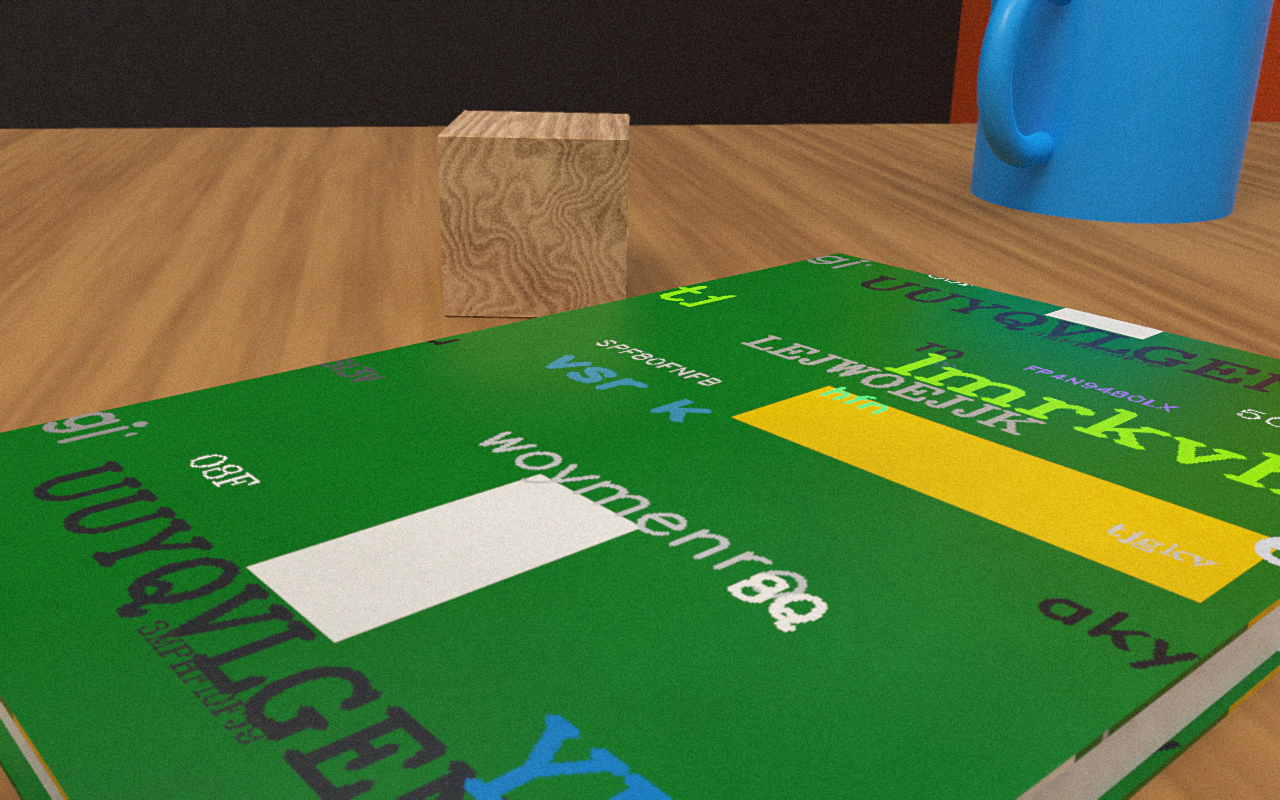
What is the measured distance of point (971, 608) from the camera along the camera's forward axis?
5.11 inches

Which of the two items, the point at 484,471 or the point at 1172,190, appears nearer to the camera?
the point at 484,471

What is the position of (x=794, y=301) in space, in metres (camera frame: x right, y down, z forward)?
(0.031, -0.020, 0.244)

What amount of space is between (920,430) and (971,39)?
3.661 metres

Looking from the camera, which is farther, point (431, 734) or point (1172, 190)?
point (1172, 190)

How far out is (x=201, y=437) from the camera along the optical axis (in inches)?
6.70

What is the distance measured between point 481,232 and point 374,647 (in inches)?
6.10

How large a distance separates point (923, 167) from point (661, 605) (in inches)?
15.13

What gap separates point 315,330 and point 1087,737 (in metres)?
0.191

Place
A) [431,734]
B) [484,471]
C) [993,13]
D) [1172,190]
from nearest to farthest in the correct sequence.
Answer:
[431,734]
[484,471]
[993,13]
[1172,190]

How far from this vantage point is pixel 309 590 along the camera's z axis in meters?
0.130

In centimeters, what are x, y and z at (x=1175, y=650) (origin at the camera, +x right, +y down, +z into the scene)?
(5.5, 2.6, 12.3)

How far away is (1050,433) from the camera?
179mm

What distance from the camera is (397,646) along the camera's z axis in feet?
0.395

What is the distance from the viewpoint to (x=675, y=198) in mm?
407

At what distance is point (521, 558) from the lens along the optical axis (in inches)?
5.45

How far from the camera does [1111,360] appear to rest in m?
0.212

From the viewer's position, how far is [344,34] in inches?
106.22

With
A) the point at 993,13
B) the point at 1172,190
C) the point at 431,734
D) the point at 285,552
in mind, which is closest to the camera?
the point at 431,734

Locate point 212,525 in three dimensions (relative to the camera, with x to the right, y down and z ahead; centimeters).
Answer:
(-5.1, 1.5, 14.5)

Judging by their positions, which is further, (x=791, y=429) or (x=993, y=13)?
(x=993, y=13)

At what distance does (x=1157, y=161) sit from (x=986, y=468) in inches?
10.02

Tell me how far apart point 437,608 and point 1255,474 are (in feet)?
0.372
